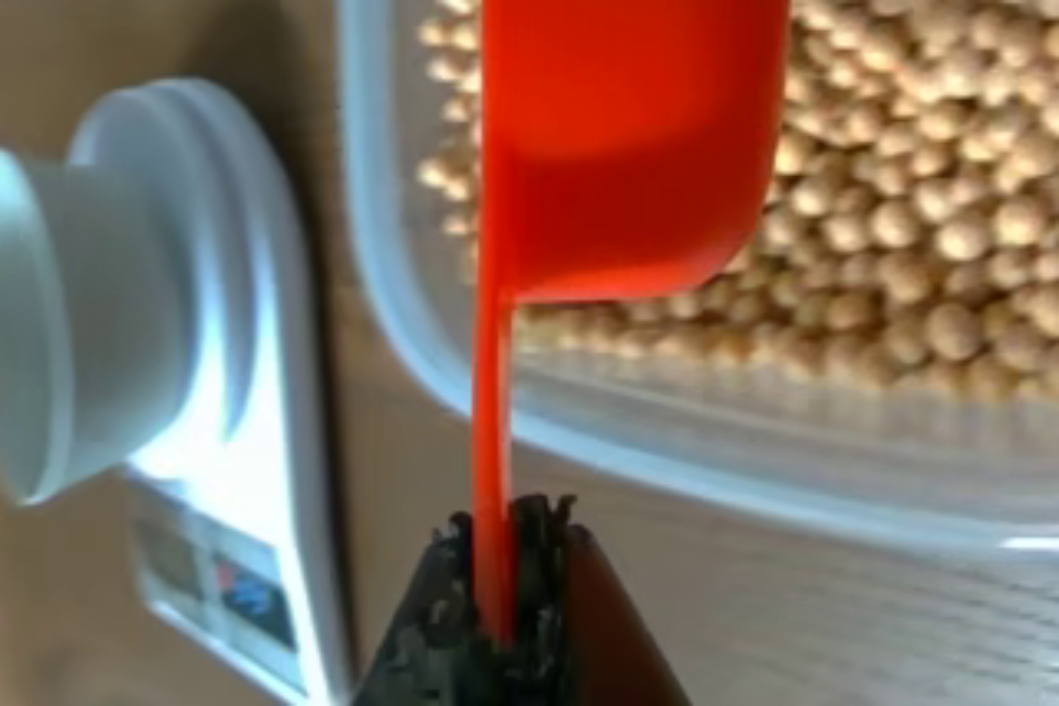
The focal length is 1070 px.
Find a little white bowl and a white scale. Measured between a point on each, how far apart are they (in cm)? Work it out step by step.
Little white bowl: at (64, 242), depth ≈ 32.1 cm
White scale: at (222, 476), depth ≈ 38.1 cm
Difference across the image ≈ 9.0 cm
Depth difference = 38.1 − 32.1 = 6.0 cm
Total distance = √(difference across the image² + depth difference²) = √(9.0² + 6.0²) = 10.8 cm
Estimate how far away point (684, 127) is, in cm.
9.8
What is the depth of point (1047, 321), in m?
0.131
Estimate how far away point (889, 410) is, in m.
0.141
